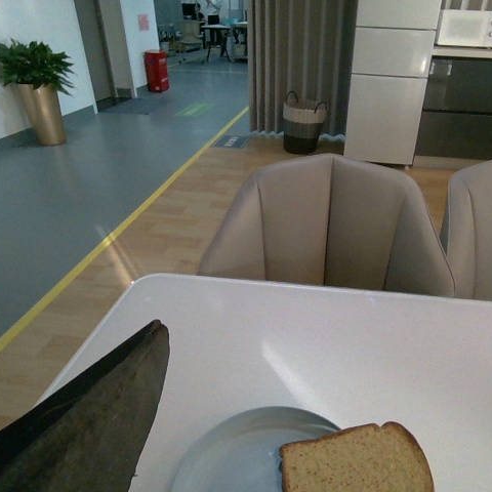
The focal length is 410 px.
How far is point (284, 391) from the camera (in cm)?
53.4
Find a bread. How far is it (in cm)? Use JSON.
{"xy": [355, 461], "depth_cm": 39.5}
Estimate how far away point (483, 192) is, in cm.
82.7
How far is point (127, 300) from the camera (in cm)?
70.1
